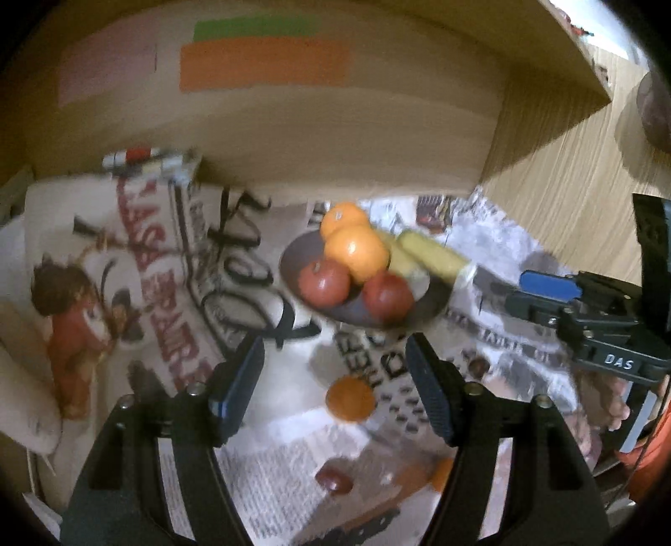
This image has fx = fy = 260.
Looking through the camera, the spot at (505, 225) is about 410 mm away.
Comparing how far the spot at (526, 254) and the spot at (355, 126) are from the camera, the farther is the spot at (526, 254).
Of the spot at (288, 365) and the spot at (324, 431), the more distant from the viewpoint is the spot at (288, 365).
